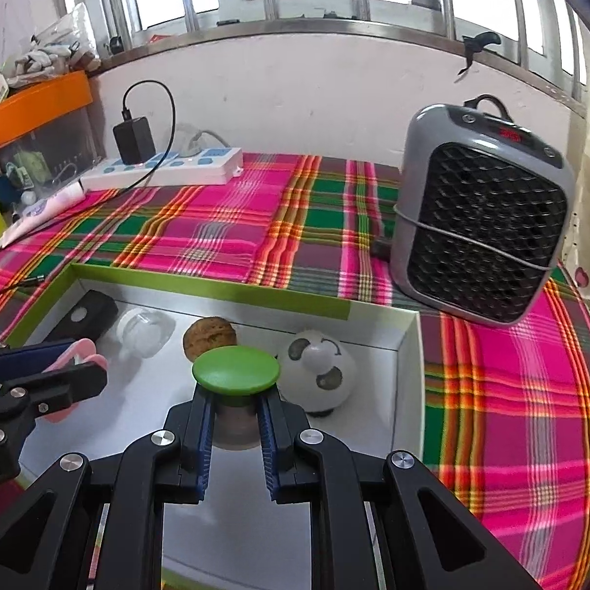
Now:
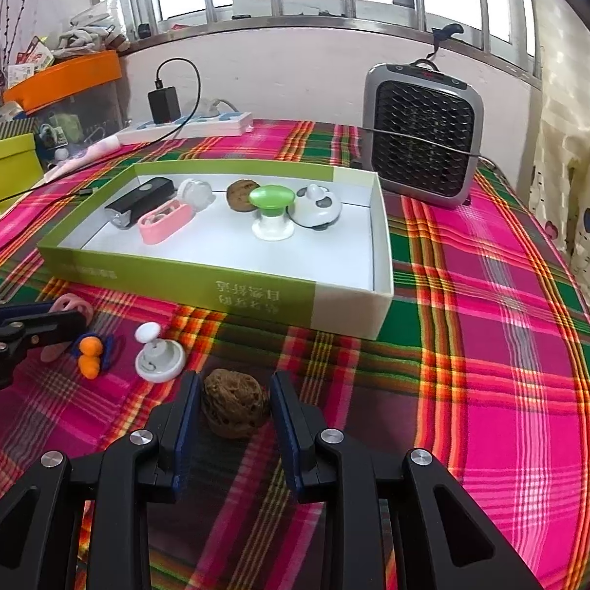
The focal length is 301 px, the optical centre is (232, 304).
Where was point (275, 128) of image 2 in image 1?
[271, 170]
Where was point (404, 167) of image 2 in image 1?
[455, 284]
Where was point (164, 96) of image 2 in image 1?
[132, 131]
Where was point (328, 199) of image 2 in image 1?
[337, 373]
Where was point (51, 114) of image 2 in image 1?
[14, 152]
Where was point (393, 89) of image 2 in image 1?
[460, 160]
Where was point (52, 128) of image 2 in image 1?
[17, 168]
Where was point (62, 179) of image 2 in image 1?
[19, 243]
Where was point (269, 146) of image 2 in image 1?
[261, 207]
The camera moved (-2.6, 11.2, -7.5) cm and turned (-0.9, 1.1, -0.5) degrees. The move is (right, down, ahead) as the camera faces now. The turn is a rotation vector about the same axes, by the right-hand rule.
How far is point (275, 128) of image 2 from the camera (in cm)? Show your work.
Same point in image 1: (271, 170)
Lens distortion: too large to triangulate
Estimated depth ≈ 43.4 cm
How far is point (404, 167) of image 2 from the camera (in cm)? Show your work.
Same point in image 1: (455, 284)
Lens distortion: too large to triangulate
Estimated depth ≈ 22.2 cm
